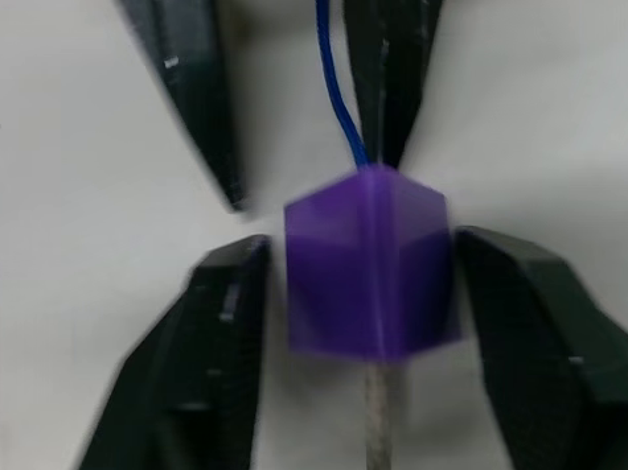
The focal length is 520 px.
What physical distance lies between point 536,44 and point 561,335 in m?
0.066

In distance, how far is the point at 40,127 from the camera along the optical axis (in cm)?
10.8

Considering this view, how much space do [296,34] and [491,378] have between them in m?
0.075

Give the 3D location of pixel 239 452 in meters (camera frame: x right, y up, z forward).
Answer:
(-0.010, -0.029, 0.070)

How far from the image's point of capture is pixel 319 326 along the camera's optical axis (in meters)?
0.087

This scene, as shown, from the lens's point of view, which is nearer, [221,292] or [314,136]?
[221,292]

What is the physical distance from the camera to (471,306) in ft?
0.295

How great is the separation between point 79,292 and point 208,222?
29 millimetres

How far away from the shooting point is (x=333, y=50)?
10.3 centimetres

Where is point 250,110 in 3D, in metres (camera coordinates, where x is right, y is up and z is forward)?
(-0.013, 0.025, 0.103)

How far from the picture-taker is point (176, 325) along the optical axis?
0.224 feet

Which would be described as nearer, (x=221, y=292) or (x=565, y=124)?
(x=221, y=292)

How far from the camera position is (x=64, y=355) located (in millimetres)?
101

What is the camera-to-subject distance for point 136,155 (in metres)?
0.105

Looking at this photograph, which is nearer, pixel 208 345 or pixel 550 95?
pixel 208 345

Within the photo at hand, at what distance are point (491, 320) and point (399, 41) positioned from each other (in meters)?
0.048

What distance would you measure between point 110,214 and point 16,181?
0.073ft

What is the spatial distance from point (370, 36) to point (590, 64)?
0.161ft

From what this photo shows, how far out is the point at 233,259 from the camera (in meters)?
0.083

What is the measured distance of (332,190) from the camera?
0.083 meters

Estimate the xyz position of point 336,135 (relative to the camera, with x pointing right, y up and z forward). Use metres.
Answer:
(0.004, 0.020, 0.102)
